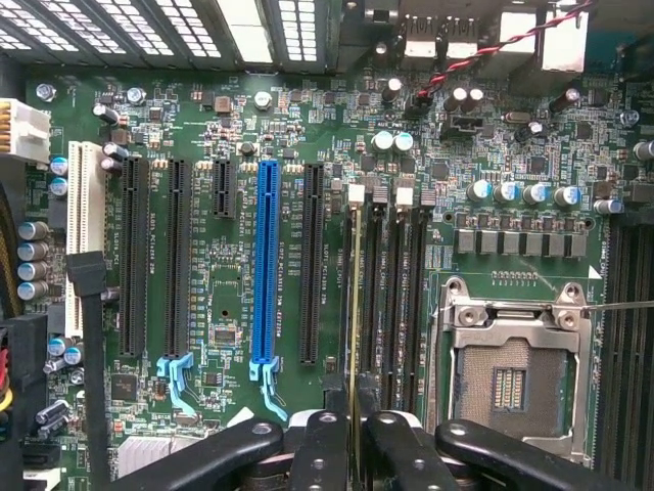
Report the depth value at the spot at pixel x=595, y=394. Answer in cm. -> approx. 19.2 centimetres
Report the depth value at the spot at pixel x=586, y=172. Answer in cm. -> approx. 18.9 centimetres
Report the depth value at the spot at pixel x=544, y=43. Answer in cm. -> approx. 15.7 centimetres
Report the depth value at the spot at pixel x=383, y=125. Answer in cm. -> approx. 18.7 centimetres
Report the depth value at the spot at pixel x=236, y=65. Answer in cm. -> approx. 18.1 centimetres
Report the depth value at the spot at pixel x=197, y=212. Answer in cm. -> approx. 18.9 centimetres
